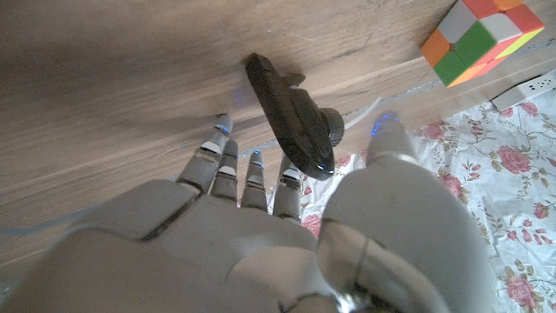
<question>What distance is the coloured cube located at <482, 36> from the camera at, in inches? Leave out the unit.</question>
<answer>6.1</answer>
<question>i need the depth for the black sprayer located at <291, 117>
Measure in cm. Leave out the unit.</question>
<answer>12.0</answer>
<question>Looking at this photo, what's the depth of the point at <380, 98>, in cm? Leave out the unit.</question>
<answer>27.9</answer>
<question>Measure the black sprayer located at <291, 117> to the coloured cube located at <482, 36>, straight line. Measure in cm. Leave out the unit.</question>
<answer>17.1</answer>
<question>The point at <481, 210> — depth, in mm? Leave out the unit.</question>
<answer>490</answer>
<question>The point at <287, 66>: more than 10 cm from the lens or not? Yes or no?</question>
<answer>yes</answer>
